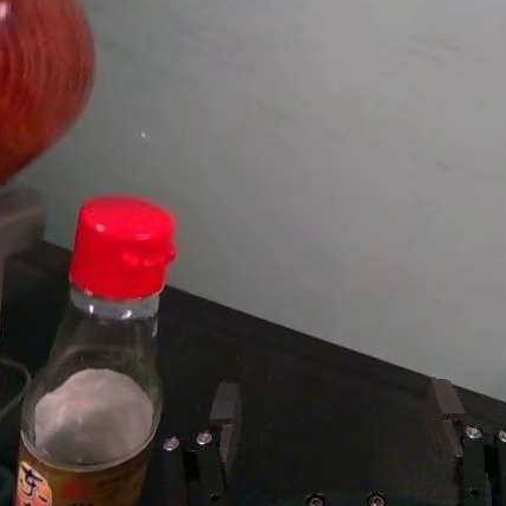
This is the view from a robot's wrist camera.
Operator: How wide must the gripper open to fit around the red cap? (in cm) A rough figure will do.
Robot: 3 centimeters
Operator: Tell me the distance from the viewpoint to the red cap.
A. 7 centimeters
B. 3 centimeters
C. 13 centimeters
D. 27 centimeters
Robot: C
